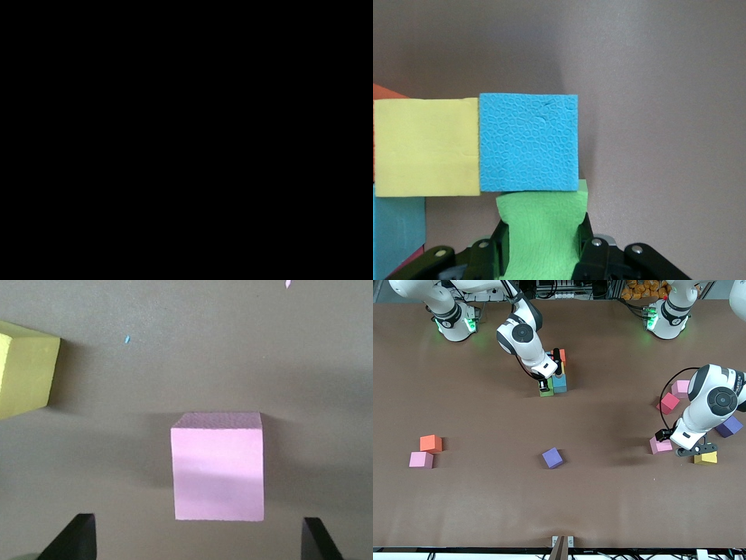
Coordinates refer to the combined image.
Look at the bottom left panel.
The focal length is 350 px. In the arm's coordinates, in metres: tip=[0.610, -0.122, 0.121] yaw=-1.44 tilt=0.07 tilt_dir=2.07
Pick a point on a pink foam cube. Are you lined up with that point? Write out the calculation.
Pink foam cube: at (219, 466)
Where the gripper would land: (212, 484)
Offset right in the picture: about 0.005 m
Offset up in the picture: about 0.012 m
Picture right, in the arm's axes = (cos(yaw), sin(yaw)) = (cos(-1.44), sin(-1.44)) = (0.130, -0.991)
Picture up, in the arm's axes = (-sin(yaw), cos(yaw)) = (0.991, 0.130)
Move = offset right * picture right + offset up * picture up = 0.005 * (0.130, -0.991) + 0.012 * (0.991, 0.130) = (0.013, -0.003) m
Goal = tip + move = (0.610, -0.122) + (0.013, -0.003) = (0.623, -0.125) m
Length of the move = sqrt(0.013^2 + (-0.003)^2) = 0.013 m
Lined up (within 0.02 m)? 0.013 < 0.02, so yes
